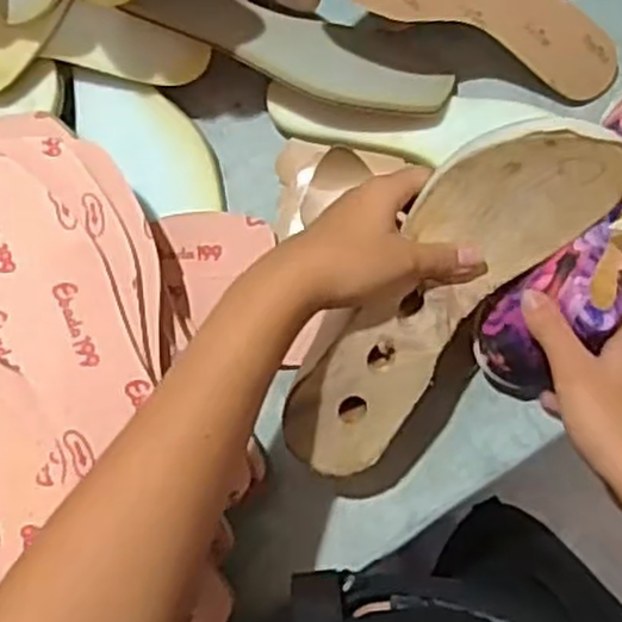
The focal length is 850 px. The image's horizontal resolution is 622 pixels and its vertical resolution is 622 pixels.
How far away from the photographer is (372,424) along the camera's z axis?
480 mm

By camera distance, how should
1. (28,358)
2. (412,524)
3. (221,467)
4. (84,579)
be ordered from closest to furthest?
(84,579)
(221,467)
(28,358)
(412,524)

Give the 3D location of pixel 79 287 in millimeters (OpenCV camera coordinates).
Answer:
(-124, -15, 478)

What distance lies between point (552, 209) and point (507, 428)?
0.492ft

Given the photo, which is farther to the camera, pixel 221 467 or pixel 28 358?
pixel 28 358

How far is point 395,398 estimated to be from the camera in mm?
477

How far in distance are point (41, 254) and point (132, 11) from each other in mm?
170

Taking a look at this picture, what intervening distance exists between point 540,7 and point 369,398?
0.892 feet

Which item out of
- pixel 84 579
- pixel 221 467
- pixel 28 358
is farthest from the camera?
pixel 28 358

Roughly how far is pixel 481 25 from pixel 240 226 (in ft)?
0.673

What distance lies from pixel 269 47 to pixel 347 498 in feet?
0.943

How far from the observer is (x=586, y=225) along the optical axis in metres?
0.459

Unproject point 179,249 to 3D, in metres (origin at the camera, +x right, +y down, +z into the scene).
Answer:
(-0.084, -0.041, 0.560)

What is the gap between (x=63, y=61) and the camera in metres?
0.555

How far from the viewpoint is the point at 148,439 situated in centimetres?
37.0

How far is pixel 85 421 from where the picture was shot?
0.468 m

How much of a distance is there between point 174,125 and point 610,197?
0.970 ft

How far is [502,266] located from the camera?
478 millimetres

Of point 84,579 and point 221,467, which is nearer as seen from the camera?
point 84,579

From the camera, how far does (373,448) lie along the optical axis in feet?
1.594

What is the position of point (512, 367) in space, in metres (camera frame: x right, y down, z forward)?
(0.119, 0.032, 0.497)

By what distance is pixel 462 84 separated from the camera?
57.2 cm
